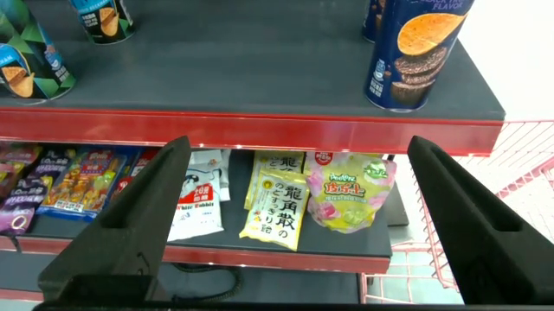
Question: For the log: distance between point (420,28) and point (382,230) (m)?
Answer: 0.571 m

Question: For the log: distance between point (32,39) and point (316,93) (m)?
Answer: 0.306 m

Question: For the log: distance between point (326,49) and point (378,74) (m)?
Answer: 0.124 m

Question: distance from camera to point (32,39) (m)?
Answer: 0.296 m

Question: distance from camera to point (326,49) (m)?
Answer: 0.377 m

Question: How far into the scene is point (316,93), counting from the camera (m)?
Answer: 0.314 m

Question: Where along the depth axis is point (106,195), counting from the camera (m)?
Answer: 0.708 m

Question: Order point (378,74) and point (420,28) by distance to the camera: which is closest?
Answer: Point (420,28)

